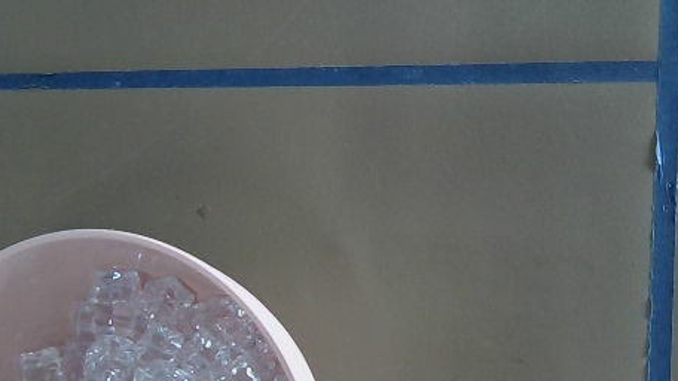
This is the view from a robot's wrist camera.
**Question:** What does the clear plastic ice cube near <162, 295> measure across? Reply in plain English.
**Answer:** The width of the clear plastic ice cube near <162, 295> is 18 millimetres.

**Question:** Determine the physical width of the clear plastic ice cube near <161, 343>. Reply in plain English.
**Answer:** The physical width of the clear plastic ice cube near <161, 343> comes out to 21 millimetres.

